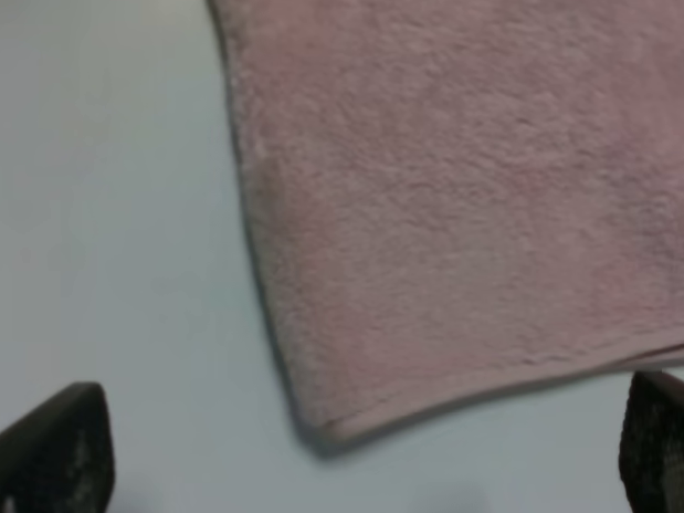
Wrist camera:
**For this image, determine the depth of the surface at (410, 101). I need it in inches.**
7.6

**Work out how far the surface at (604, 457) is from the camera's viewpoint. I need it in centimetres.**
21.7

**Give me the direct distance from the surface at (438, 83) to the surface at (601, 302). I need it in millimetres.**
81

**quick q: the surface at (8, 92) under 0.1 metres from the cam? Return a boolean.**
false

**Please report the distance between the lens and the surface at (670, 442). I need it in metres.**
0.112

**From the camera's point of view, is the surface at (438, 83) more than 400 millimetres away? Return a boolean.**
false

